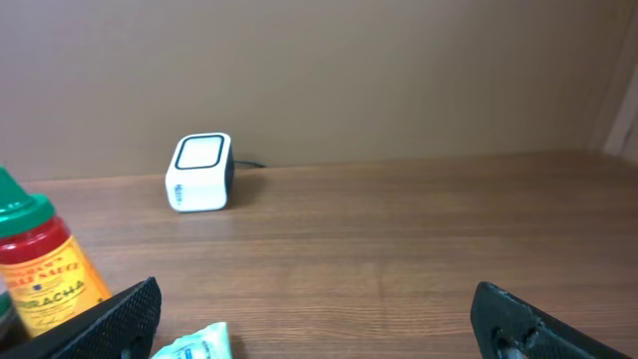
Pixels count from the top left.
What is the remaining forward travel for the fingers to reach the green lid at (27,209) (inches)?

About 5 in along the axis.

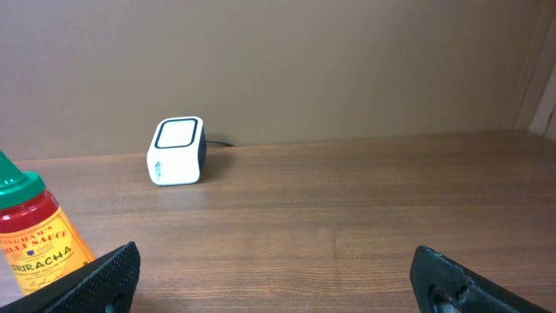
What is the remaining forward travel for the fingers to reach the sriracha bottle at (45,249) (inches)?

About 4 in along the axis.

